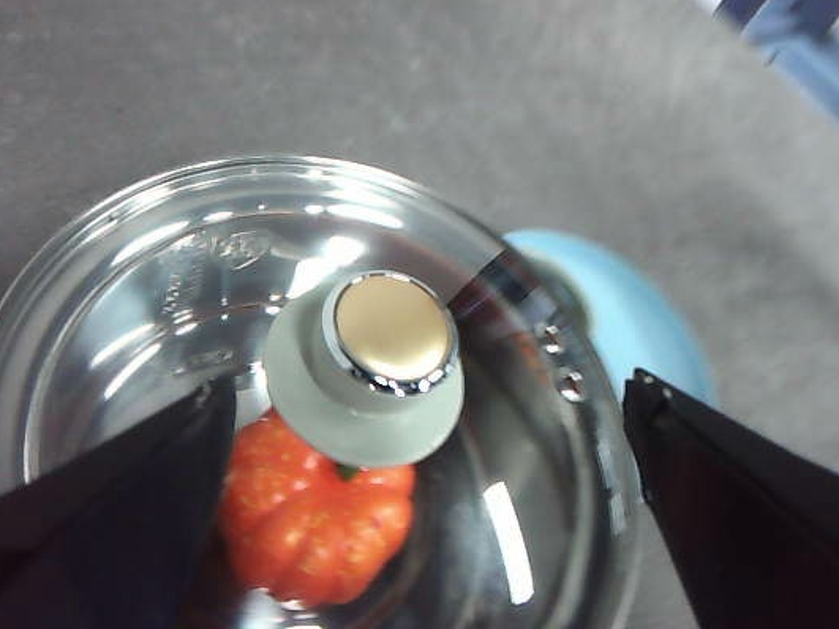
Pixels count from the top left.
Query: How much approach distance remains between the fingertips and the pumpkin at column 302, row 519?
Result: Roughly 0.100m ahead of the tips.
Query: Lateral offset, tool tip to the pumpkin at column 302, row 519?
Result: Just about 0.048m left.
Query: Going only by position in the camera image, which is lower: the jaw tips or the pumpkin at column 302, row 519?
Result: In the camera image, the pumpkin at column 302, row 519 appears lower than the jaw tips.
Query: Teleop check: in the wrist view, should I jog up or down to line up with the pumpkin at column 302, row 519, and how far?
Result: Target offset 0.115m down.
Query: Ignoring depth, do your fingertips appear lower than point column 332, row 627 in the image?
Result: No.
